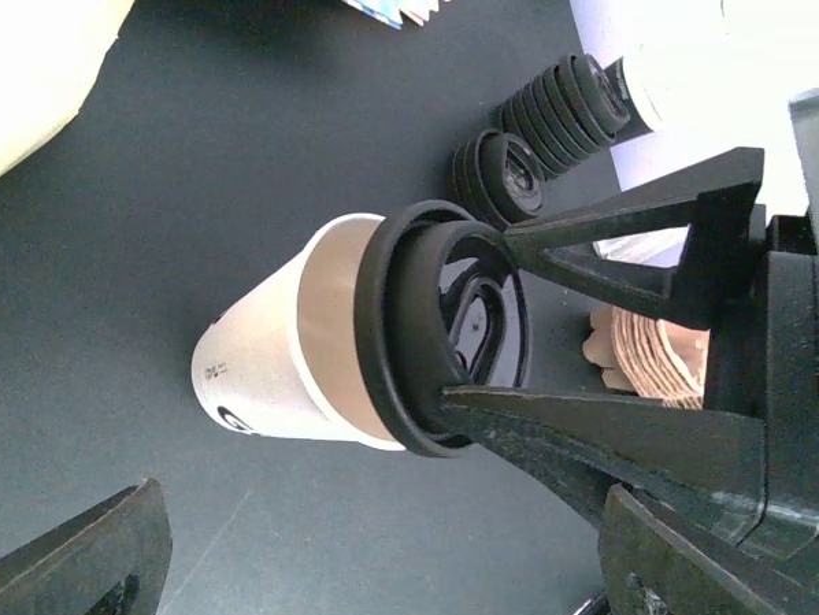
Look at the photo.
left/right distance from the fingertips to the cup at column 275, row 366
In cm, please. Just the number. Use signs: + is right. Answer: -3.8
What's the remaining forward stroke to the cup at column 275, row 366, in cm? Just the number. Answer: 8.7
